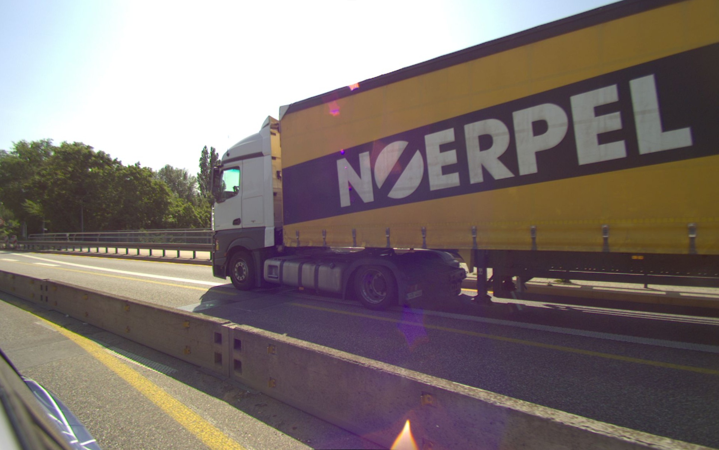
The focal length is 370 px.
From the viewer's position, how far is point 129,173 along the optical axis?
34.2 meters

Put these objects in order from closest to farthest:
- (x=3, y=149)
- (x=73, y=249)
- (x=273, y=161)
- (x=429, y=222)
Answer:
1. (x=429, y=222)
2. (x=273, y=161)
3. (x=73, y=249)
4. (x=3, y=149)

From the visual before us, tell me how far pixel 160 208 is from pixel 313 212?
33774 millimetres

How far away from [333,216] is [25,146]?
90208 mm

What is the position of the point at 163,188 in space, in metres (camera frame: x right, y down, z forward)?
(-18.72, -3.35, 36.77)

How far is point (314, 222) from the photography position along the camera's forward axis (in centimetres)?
717

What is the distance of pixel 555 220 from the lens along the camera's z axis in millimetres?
4750

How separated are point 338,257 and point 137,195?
33142 millimetres

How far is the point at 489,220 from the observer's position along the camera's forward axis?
5220mm

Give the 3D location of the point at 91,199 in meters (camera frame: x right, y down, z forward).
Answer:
(-23.51, -2.11, 33.50)

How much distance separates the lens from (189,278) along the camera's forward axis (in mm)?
10798

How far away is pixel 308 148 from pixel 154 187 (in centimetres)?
3360

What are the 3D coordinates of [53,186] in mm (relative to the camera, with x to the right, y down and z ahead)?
(-30832, -3735, 38382)

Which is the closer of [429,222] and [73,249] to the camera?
[429,222]

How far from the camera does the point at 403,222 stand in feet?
19.7

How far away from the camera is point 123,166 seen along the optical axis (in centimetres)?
3529

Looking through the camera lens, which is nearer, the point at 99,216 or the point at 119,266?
the point at 119,266

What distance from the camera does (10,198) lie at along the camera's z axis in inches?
2404

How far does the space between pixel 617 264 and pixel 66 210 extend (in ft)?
147

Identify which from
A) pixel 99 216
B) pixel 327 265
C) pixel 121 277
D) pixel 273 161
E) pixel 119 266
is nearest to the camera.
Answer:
pixel 327 265

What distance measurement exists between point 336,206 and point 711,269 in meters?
5.96

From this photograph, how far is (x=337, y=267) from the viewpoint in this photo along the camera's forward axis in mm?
6913

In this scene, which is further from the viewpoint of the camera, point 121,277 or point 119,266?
point 119,266
